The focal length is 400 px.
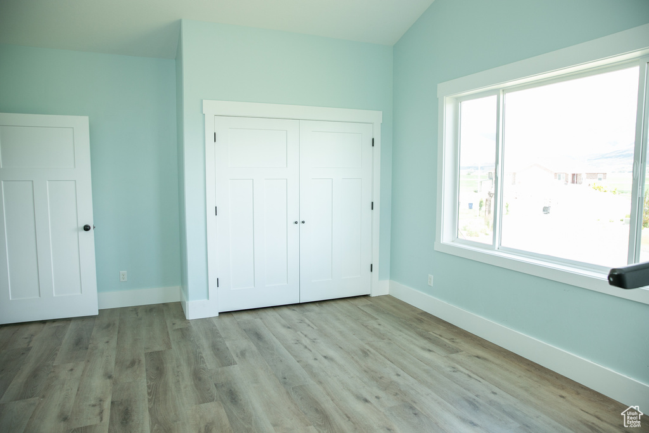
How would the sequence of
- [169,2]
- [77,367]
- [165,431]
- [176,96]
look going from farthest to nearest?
[176,96], [169,2], [77,367], [165,431]

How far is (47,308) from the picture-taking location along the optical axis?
3.78 meters

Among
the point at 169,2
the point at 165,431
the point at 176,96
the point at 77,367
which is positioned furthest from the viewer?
the point at 176,96

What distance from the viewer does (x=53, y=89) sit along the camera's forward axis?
391cm

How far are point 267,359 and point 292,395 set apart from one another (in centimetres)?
55

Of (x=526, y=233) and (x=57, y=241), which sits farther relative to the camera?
(x=57, y=241)

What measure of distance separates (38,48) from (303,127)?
2.60 m

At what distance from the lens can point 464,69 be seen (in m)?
3.51

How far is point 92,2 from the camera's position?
10.9 ft

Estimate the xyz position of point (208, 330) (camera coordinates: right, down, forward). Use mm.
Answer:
(-1024, 1005, 3562)

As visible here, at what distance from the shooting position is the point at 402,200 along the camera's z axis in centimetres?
440

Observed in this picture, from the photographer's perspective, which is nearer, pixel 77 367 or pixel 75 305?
pixel 77 367

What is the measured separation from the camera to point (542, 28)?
9.15 feet

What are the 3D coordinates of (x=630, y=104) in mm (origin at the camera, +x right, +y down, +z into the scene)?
(1842, -674, 2432)

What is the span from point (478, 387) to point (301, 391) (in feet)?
3.71

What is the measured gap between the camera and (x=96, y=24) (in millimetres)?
3564

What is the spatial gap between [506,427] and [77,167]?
3976mm

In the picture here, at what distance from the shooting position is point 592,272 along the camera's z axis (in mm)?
2621

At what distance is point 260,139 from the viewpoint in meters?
3.98

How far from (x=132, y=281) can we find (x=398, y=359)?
9.57 feet

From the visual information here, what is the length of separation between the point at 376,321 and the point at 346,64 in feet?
8.70

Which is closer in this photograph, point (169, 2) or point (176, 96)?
point (169, 2)

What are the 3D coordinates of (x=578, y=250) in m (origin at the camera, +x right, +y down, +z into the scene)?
(1.73, 0.23, 2.76)
